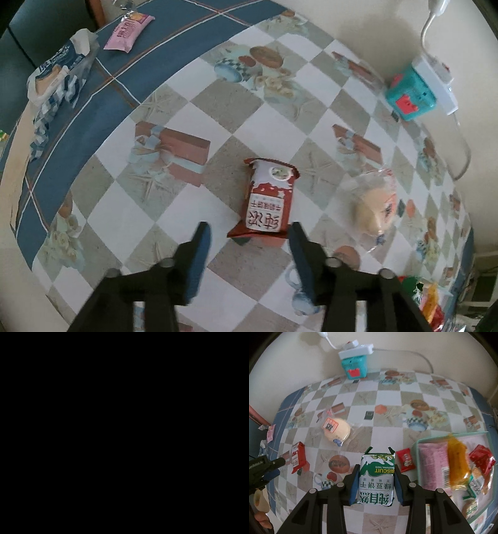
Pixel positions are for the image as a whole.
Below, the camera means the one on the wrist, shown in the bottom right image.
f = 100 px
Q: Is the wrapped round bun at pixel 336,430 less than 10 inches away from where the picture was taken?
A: Yes
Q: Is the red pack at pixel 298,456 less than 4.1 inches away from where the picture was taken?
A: No
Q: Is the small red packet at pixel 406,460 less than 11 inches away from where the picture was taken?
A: Yes
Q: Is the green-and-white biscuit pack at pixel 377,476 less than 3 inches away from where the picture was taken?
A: No
